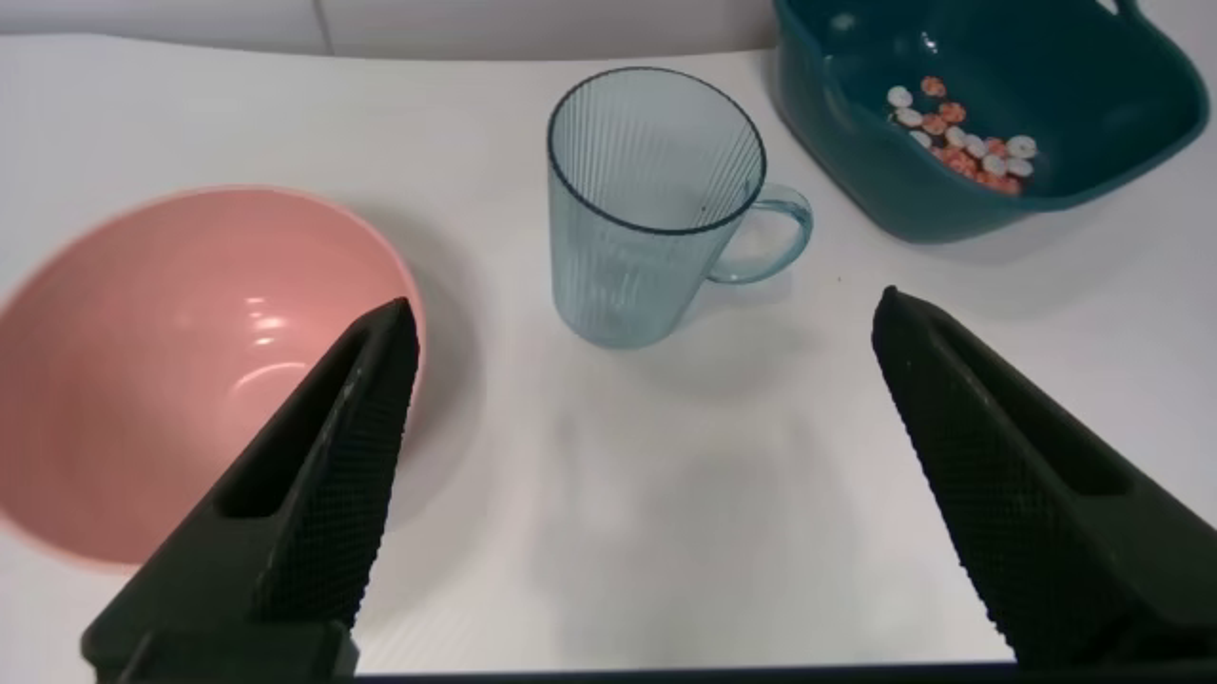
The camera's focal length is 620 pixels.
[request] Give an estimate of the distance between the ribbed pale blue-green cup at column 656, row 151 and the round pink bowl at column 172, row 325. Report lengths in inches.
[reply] Measured in 3D, the distance from the ribbed pale blue-green cup at column 656, row 151 to the round pink bowl at column 172, row 325 is 8.8 in.
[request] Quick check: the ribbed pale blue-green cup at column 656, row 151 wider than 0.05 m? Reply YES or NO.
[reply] YES
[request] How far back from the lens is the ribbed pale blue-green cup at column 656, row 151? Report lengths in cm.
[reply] The depth of the ribbed pale blue-green cup at column 656, row 151 is 27.3 cm.
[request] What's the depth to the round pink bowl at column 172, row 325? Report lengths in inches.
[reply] The camera is separated from the round pink bowl at column 172, row 325 by 10.2 in.
